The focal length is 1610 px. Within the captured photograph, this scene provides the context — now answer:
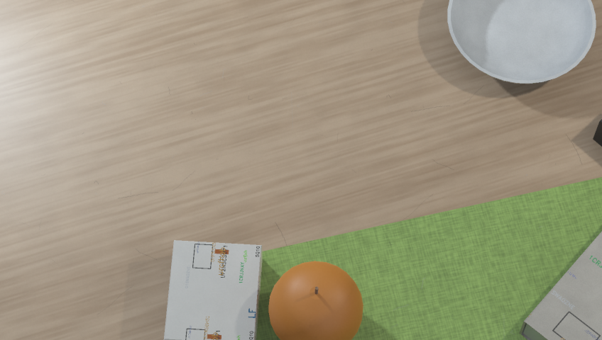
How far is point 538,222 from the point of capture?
53.26 inches

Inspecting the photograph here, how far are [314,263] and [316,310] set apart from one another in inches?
1.78

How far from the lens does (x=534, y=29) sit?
1.432 metres

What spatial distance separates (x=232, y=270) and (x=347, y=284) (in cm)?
10.0

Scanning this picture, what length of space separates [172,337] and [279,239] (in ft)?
0.437

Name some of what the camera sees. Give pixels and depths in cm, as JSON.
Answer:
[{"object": "bowl", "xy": [522, 36], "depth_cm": 142.9}]

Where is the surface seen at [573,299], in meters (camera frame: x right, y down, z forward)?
(0.218, 0.104, 1.292)

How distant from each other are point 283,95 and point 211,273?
191 millimetres

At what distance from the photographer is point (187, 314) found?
1.285 meters

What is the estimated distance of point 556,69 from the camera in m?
1.401

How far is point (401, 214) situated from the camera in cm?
135.8

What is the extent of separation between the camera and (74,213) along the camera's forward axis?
4.451 feet

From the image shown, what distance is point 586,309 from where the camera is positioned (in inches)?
50.72

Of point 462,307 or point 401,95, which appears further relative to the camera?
point 401,95

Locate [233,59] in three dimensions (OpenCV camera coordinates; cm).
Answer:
(-5.9, -9.8, 142.2)

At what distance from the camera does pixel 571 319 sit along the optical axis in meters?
1.284

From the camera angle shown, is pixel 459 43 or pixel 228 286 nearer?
pixel 228 286
